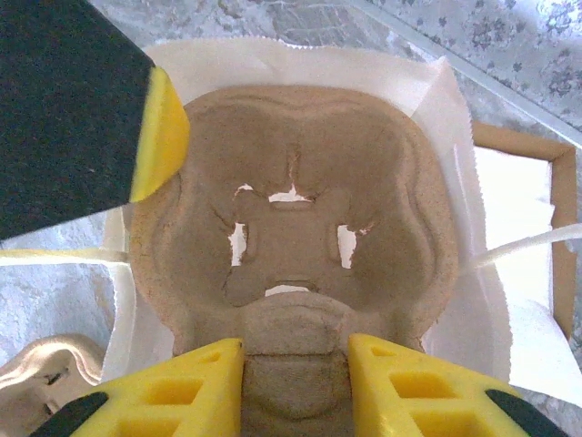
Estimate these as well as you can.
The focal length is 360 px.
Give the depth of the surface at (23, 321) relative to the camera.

37.3 centimeters.

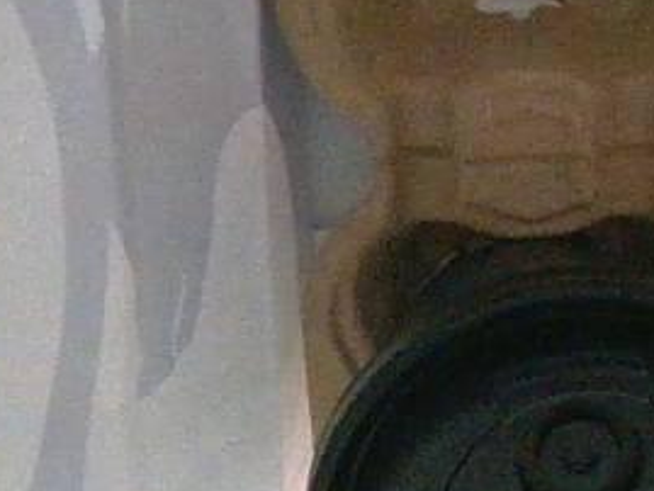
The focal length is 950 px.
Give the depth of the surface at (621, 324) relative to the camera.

13.4 centimeters.

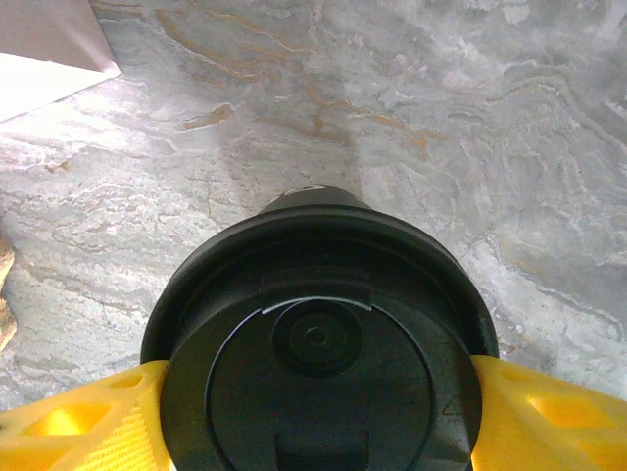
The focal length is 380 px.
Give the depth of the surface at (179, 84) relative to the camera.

18.0 centimeters.

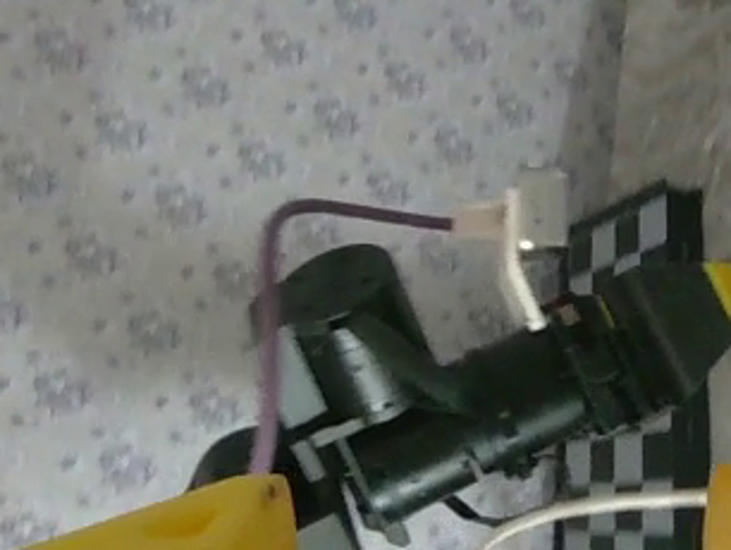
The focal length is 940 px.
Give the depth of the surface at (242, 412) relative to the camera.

89.7 centimeters.

